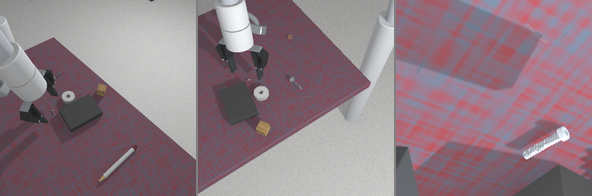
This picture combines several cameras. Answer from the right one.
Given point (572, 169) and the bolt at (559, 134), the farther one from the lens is point (572, 169).
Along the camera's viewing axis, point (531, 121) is 13.0 cm out.
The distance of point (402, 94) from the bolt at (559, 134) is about 5.1 cm.
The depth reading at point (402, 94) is 12.2 cm.
